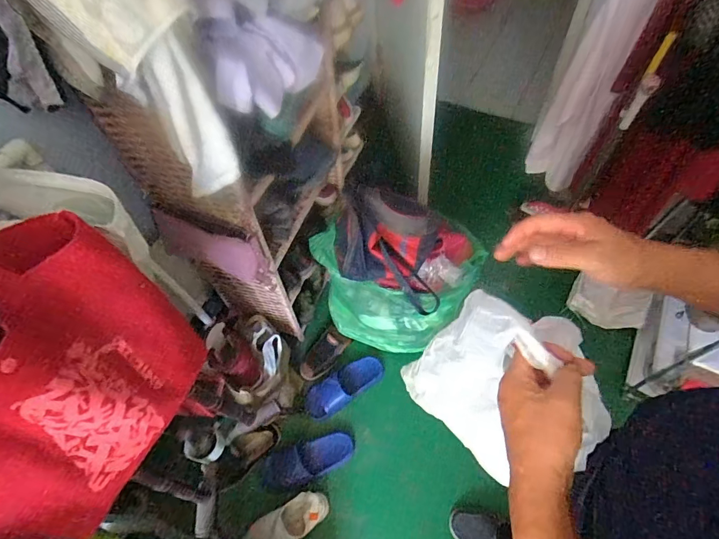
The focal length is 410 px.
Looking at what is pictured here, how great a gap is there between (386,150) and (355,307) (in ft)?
2.562

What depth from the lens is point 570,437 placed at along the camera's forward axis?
32.3 centimetres

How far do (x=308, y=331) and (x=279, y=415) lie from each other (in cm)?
29.1

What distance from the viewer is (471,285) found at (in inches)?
47.49

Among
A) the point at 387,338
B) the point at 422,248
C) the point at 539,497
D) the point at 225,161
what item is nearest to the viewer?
the point at 539,497

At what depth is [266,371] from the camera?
139.1 centimetres

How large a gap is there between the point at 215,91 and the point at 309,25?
0.338 m

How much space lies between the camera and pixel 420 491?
4.519 feet

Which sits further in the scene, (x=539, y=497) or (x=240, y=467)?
(x=240, y=467)

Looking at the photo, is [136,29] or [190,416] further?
[190,416]

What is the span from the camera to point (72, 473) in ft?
1.612

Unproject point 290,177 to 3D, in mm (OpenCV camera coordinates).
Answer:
(-183, -250, 1123)

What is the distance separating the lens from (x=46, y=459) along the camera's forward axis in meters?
0.465

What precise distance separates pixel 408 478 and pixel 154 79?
53.38 inches

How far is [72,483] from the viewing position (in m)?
0.496

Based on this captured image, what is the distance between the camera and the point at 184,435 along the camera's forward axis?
1181 millimetres

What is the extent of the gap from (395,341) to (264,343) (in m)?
0.444

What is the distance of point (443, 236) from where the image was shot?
3.866 ft

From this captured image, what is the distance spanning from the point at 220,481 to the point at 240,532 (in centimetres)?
15.2

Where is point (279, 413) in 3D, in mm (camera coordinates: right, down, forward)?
(-258, 475, 1362)

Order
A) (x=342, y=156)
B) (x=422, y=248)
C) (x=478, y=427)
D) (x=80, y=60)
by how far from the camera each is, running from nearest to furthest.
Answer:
(x=478, y=427) < (x=80, y=60) < (x=422, y=248) < (x=342, y=156)

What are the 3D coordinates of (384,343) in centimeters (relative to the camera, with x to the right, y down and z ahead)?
(9.0, 25.1, 137.5)

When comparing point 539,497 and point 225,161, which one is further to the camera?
point 225,161
